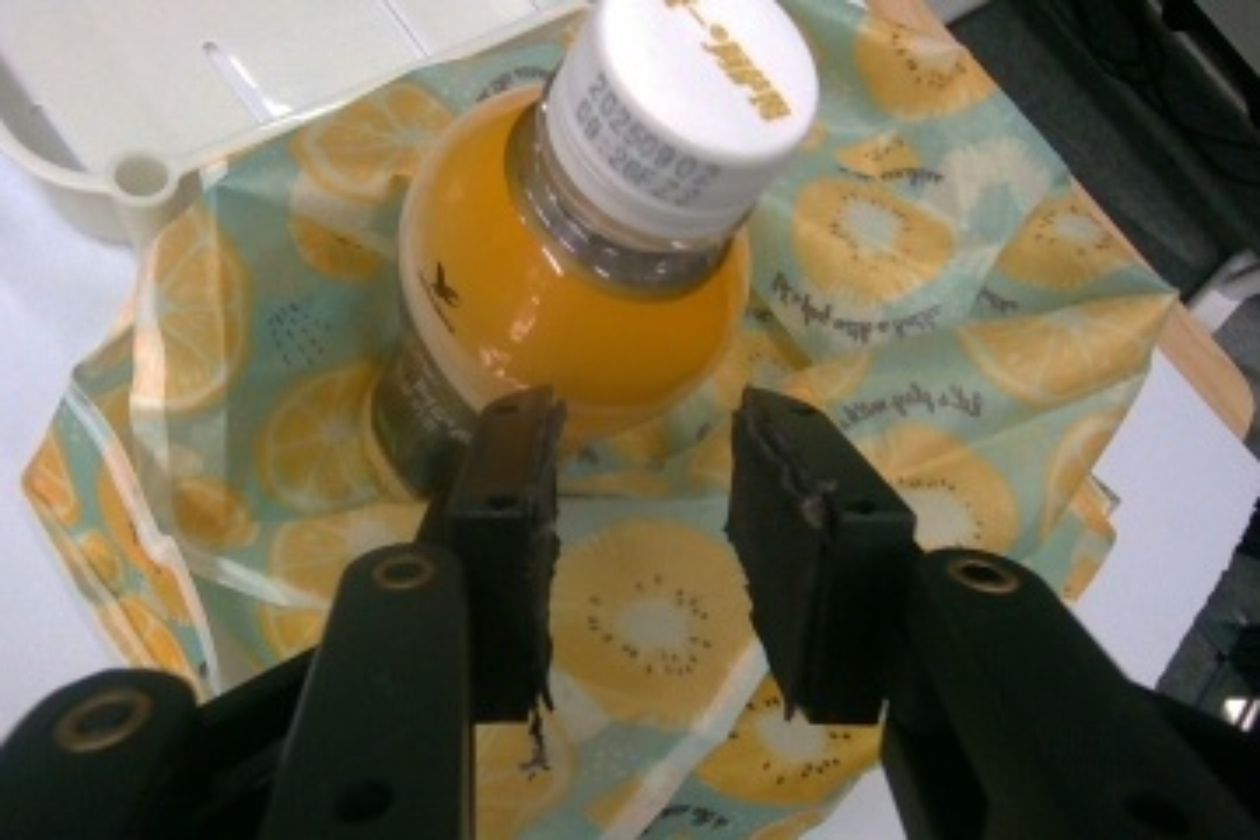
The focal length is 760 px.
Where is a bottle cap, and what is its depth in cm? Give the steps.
Position in the image: (680, 110)
Endpoints: (547, 120), (810, 120)
Size in the image = 810 − 547 = 263 px
Physical size ≈ 2.8 cm
Distance from the camera = focal length × physical size ÷ size in the image = 760 × 2.8 ÷ 263 = 8.1 cm
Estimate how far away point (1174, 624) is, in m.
0.305
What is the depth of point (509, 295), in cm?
9.7
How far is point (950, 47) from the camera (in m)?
0.231
